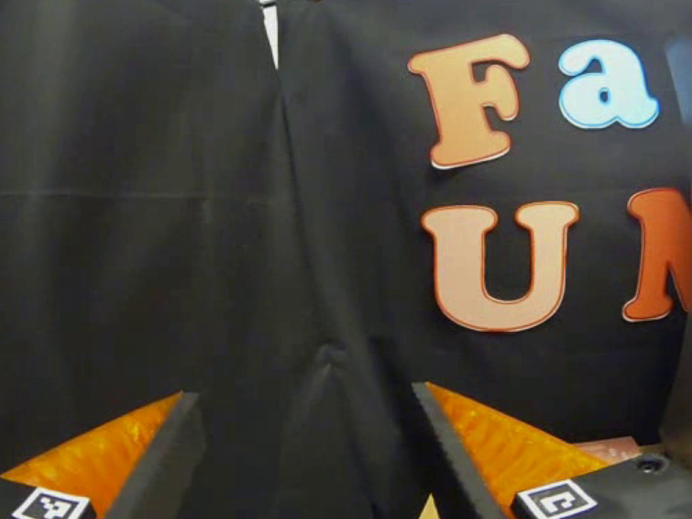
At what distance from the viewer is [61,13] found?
0.40 m

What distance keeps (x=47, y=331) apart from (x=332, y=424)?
0.78m

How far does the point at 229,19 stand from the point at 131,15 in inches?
13.11

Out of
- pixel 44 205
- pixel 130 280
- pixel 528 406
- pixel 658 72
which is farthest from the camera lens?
pixel 528 406

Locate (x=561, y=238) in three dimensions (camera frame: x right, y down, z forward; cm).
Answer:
(47.9, -3.6, 89.4)

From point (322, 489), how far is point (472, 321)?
0.62m

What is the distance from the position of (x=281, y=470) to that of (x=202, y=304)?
515mm

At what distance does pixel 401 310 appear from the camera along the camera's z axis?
107.5 cm

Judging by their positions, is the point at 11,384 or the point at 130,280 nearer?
the point at 11,384

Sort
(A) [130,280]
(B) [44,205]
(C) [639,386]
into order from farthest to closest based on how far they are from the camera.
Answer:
(C) [639,386]
(A) [130,280]
(B) [44,205]

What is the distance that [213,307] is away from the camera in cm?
73.7

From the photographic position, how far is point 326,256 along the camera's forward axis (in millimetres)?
1049

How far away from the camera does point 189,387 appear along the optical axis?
2.165 feet

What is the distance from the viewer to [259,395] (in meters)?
0.85

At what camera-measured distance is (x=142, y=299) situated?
22.88 inches

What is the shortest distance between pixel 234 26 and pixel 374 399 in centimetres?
109.0

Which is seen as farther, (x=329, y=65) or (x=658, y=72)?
(x=329, y=65)

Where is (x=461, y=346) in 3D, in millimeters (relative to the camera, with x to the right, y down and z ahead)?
(280, 243, 1028)

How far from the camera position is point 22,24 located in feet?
1.15

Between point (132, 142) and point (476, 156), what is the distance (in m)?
0.72

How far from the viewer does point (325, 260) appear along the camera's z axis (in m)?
1.05

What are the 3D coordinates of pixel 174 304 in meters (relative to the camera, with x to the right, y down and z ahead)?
(-0.263, 0.086, 0.643)
